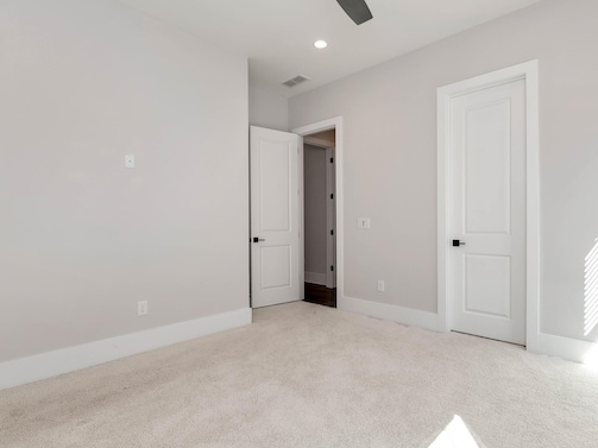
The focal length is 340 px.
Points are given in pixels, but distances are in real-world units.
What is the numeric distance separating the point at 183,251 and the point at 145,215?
18.8 inches

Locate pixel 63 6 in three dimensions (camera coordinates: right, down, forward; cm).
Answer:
(-173, -161, 268)

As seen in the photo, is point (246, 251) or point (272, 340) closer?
point (272, 340)

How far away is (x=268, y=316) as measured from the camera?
13.2 ft

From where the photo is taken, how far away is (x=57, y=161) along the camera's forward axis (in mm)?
2663

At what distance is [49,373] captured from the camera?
2609mm

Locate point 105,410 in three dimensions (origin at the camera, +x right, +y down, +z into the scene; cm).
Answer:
(-111, 108, 210)

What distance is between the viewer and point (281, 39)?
3384 mm

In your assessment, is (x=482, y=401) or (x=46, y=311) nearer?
(x=482, y=401)

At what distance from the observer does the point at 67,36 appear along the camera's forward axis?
2.70 meters

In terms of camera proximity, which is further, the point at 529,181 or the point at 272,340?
the point at 272,340

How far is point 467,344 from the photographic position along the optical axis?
9.71ft

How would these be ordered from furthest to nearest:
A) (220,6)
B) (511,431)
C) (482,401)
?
(220,6) > (482,401) > (511,431)

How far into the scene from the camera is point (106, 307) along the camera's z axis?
2900 mm

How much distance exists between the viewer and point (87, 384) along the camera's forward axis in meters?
2.46

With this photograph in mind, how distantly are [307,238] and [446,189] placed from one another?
3491mm

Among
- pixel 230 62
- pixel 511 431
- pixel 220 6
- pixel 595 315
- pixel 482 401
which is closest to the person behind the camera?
pixel 511 431

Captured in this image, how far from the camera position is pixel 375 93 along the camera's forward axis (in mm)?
3899

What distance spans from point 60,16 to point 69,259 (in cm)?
180

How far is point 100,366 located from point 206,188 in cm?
173

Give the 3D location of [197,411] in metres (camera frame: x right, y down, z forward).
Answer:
(-0.57, 1.07, 2.03)

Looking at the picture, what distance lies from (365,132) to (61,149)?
9.55 feet

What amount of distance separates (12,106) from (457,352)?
3.76 metres
